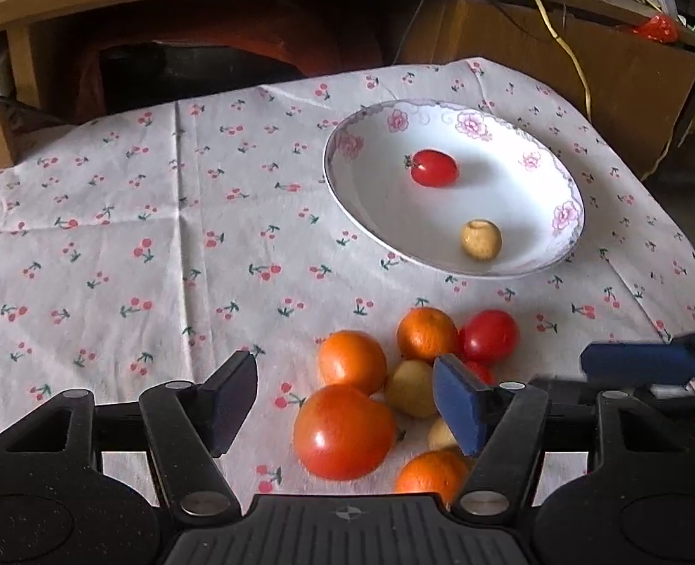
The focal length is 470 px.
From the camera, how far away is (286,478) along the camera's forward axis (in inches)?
7.98

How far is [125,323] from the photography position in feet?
0.79

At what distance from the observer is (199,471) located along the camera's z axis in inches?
2.79

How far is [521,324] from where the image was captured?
0.27 m

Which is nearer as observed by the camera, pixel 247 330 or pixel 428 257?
pixel 247 330

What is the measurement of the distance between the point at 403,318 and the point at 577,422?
15.8 cm

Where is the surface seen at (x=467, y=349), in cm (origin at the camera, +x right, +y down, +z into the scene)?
(6.2, 3.5, 23.8)

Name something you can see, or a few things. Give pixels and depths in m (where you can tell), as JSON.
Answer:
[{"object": "tan fruit", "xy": [481, 238], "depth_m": 0.277}, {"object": "cloth", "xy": [95, 257], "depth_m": 0.266}, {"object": "plate", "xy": [367, 219]}, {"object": "tomato", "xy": [433, 168], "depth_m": 0.318}]

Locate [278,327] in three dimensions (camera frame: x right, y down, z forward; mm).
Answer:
(-37, 25, 255)

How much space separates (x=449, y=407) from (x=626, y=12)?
57.3 cm

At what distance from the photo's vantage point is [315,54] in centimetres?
43.0

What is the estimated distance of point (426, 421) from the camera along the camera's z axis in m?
0.23

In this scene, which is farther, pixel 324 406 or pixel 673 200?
pixel 673 200

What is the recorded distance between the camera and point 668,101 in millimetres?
543

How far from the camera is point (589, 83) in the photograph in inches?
19.07

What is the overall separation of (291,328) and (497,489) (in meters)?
0.20

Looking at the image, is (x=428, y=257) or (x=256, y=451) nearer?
(x=256, y=451)

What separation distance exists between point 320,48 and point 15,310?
1.213ft
